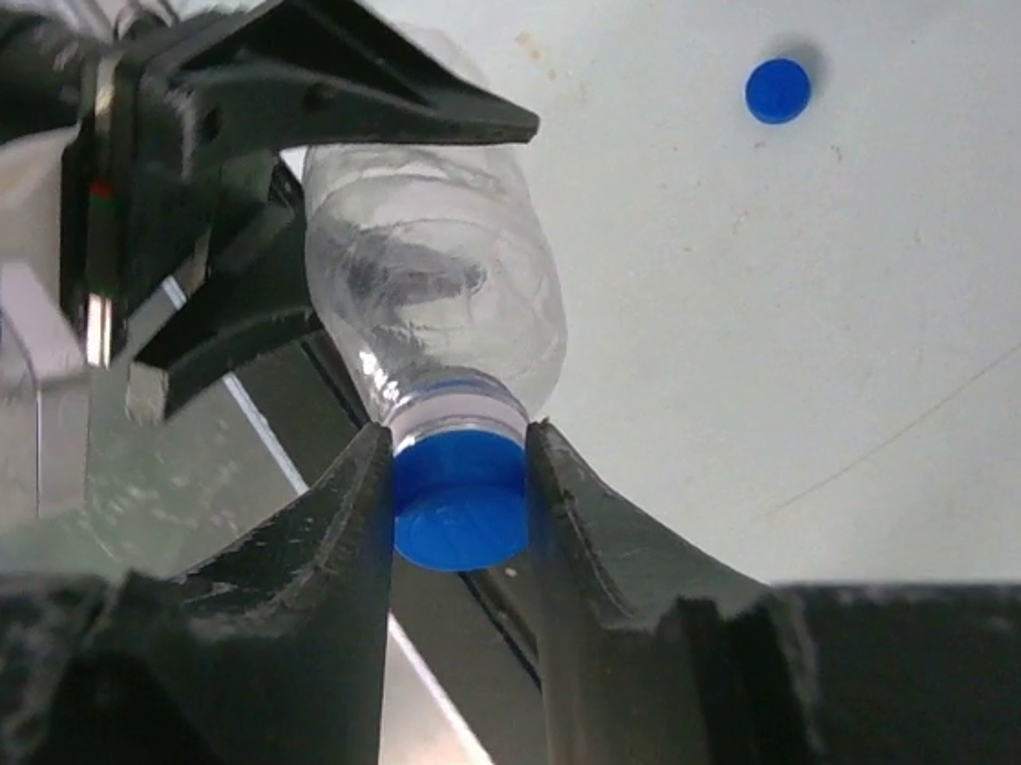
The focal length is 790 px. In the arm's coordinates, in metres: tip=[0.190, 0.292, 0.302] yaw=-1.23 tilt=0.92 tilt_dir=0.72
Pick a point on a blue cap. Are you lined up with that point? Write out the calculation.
Blue cap: pixel (461, 513)
Where the gripper would land if lowered straight down: (461, 435)
Error right in the picture ≈ 0.003 m
Error up in the picture ≈ -0.014 m
Picture right, in the arm's axes = (cos(yaw), sin(yaw)) = (cos(-1.23), sin(-1.23)) = (0.334, -0.942)
Picture up, in the arm's axes = (-sin(yaw), cos(yaw)) = (0.942, 0.334)
Move = error right × picture right + error up × picture up = 0.003 × (0.334, -0.942) + (-0.014) × (0.942, 0.334) = (-0.012, -0.008) m
Goal = tip + move = (0.190, 0.292) + (-0.012, -0.008) = (0.178, 0.284) m
Length of the move = √((-0.012)² + (-0.008)²) = 0.014 m
Lined up (within 0.02 m)? 0.014 < 0.02, so yes
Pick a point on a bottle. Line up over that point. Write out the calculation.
Bottle: pixel (433, 283)
Where the gripper would land if lowered straight down: (461, 435)
Error right in the picture ≈ -0.018 m
Error up in the picture ≈ 0.029 m
Picture right, in the arm's axes = (cos(yaw), sin(yaw)) = (cos(-1.23), sin(-1.23)) = (0.334, -0.942)
Picture up, in the arm's axes = (-sin(yaw), cos(yaw)) = (0.942, 0.334)
Move = error right × picture right + error up × picture up = -0.018 × (0.334, -0.942) + 0.029 × (0.942, 0.334) = (0.021, 0.027) m
Goal = tip + move = (0.190, 0.292) + (0.021, 0.027) = (0.211, 0.319) m
Length of the move = √(0.021² + 0.027²) = 0.034 m
Already lined up (within 0.02 m)? 0.034 ≥ 0.02, so no
